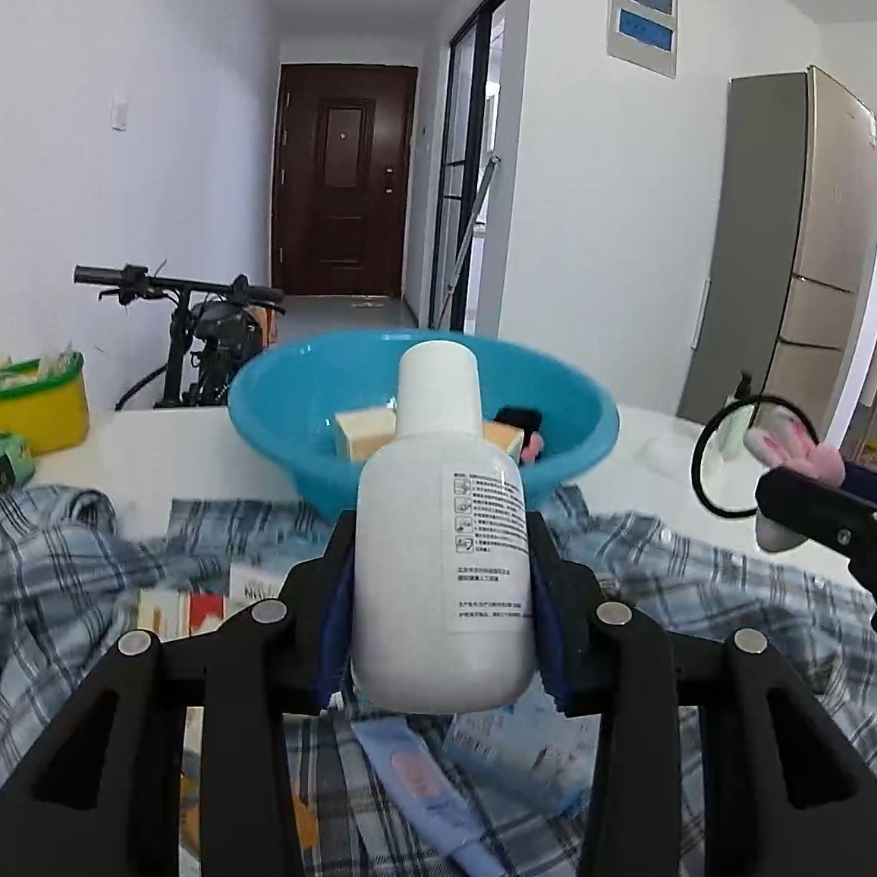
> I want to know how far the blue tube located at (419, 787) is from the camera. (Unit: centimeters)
16.8
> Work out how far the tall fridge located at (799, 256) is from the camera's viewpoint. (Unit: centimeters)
120.9
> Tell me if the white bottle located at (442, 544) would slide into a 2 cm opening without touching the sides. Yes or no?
no
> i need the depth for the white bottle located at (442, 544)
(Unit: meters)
0.084
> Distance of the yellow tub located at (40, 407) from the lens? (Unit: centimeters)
36.1
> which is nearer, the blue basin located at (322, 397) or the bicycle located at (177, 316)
blue basin
